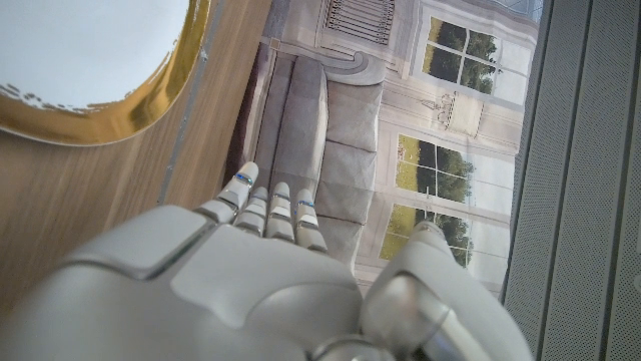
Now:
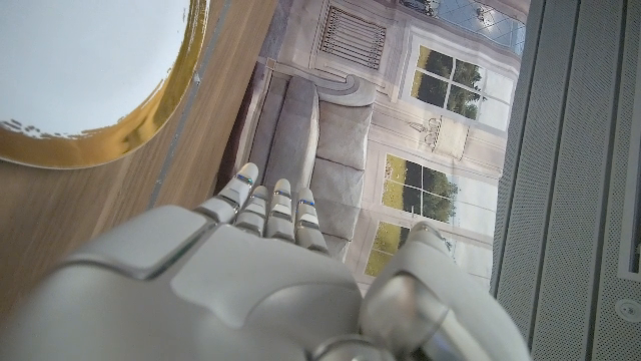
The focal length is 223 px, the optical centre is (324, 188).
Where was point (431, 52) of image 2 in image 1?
[442, 24]
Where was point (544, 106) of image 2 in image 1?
[558, 80]
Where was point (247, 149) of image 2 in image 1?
[255, 135]
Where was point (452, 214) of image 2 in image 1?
[467, 193]
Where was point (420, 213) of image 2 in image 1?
[435, 193]
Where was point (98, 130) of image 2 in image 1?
[105, 105]
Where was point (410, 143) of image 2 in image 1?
[422, 122]
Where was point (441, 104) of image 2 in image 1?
[454, 79]
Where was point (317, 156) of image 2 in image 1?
[328, 140]
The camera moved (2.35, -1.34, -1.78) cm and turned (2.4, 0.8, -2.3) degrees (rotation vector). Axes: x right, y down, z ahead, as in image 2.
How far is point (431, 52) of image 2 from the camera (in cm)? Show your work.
Match in image 1: (442, 24)
Lens distortion: small, but non-square pixels can throw off triangulation
Depth by eye ≈ 70.6 cm
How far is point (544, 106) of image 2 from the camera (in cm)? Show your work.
Match in image 1: (558, 80)
Lens distortion: small, but non-square pixels can throw off triangulation
Depth by eye ≈ 130.8 cm
